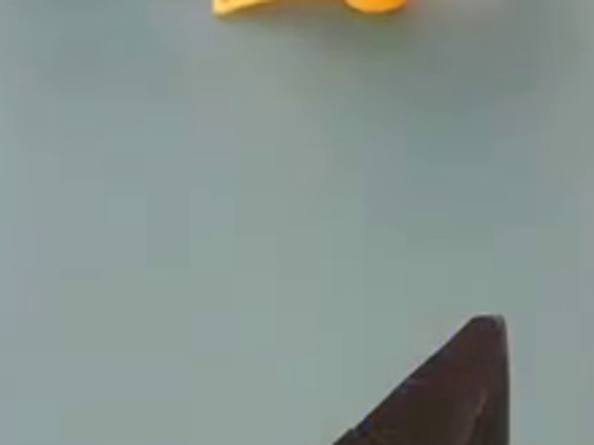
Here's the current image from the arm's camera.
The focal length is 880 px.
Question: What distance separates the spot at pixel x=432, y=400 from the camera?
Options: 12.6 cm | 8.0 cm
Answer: 8.0 cm

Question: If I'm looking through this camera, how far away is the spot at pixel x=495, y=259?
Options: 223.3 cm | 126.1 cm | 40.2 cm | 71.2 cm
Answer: 40.2 cm

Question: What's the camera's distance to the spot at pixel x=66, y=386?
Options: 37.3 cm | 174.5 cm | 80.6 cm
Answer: 37.3 cm

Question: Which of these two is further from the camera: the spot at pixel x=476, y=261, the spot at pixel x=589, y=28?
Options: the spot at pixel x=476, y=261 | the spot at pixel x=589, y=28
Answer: the spot at pixel x=589, y=28

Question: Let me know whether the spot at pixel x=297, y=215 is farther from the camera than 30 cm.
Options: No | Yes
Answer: Yes

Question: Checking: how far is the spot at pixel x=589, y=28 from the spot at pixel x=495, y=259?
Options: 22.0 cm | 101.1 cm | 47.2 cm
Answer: 22.0 cm

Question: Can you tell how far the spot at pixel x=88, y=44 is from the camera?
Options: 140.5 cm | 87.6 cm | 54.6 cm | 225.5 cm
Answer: 54.6 cm

